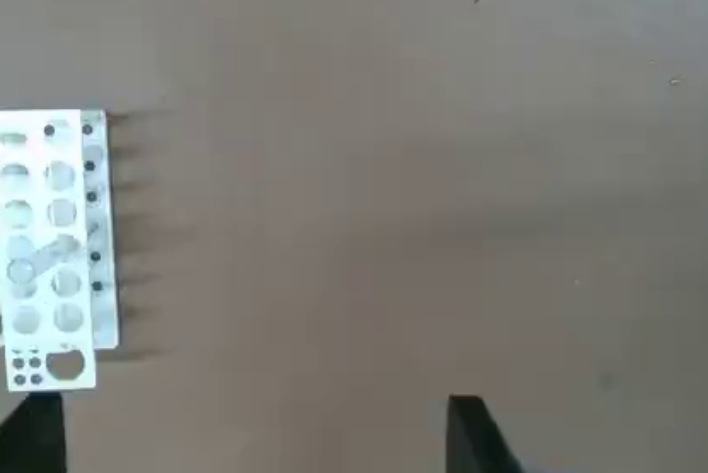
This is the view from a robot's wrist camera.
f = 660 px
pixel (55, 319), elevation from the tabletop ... 4 inches.
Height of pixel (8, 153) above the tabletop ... 4 inches.
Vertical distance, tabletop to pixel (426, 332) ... 0 inches.
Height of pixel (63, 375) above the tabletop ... 4 inches.
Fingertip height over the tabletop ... 18 inches.
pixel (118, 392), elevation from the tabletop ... 0 inches.
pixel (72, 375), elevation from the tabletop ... 4 inches.
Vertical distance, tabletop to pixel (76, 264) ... 4 inches.
